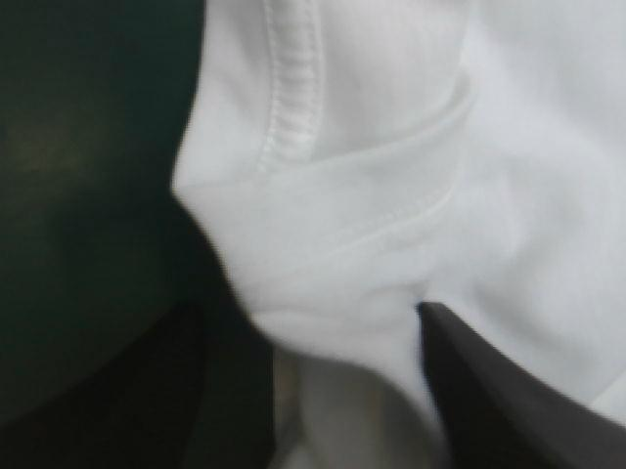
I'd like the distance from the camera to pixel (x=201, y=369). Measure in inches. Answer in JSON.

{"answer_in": 4.6}

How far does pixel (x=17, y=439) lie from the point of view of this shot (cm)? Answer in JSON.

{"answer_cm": 6.4}

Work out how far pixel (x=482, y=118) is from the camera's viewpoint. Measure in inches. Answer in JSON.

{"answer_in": 4.4}

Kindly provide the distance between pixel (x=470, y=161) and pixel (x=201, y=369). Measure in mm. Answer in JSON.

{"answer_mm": 81}

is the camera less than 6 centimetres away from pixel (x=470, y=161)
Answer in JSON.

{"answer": false}

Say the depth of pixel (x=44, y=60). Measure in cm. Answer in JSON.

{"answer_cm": 10.1}

